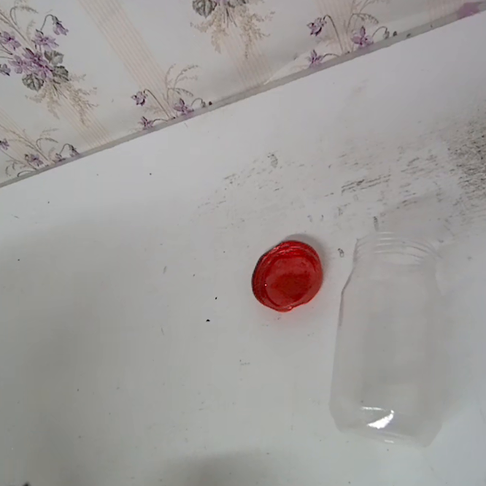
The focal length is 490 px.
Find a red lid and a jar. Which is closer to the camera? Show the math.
Red lid: at (288, 274), depth ≈ 44.5 cm
Jar: at (385, 390), depth ≈ 37.4 cm
Compare the depths: 37.4 < 44.5
Answer: jar
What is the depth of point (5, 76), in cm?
59.3
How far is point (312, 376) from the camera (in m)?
0.402
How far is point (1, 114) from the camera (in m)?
0.637
